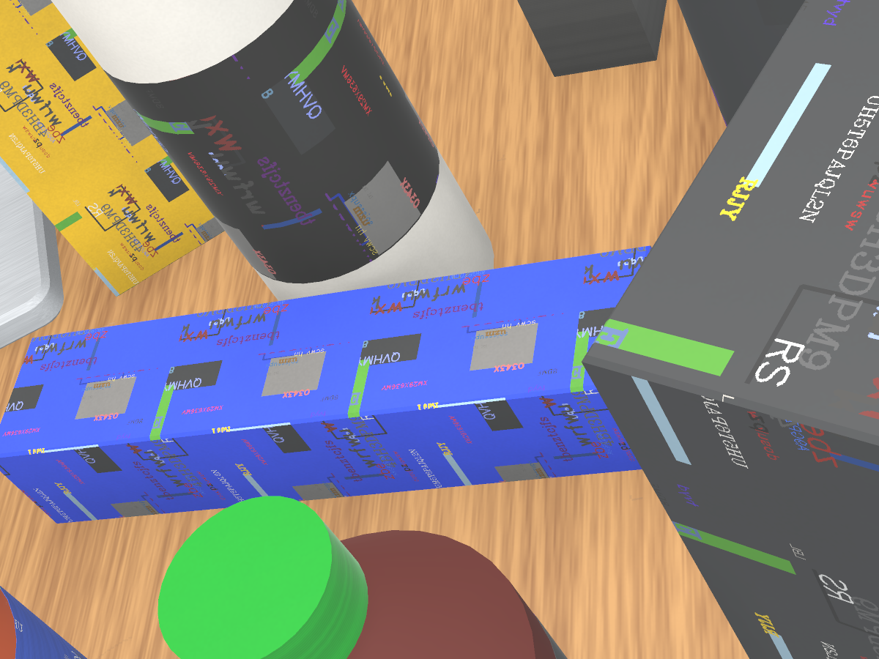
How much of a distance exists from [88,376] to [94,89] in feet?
0.281

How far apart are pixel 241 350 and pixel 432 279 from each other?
55 mm

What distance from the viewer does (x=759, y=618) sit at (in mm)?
261

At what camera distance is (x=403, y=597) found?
262mm

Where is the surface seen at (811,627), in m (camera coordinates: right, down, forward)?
(0.057, 0.046, 0.252)

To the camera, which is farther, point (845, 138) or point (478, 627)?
point (478, 627)

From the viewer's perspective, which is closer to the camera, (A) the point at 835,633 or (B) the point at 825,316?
(B) the point at 825,316

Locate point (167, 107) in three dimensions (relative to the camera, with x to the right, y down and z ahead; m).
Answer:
(-0.064, -0.052, 0.382)

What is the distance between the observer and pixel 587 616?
0.379 metres

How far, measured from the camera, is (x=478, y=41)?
0.527 m

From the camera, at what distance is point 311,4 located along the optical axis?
379 mm

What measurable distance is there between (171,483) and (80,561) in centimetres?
4.1

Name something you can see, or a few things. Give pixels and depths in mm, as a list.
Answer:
- box [324,395]: 406 mm

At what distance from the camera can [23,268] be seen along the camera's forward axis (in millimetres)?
530

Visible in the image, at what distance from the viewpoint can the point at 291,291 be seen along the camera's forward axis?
0.434 m

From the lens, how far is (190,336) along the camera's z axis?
44.0 cm

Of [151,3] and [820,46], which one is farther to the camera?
[151,3]

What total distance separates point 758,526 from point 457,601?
0.193 feet
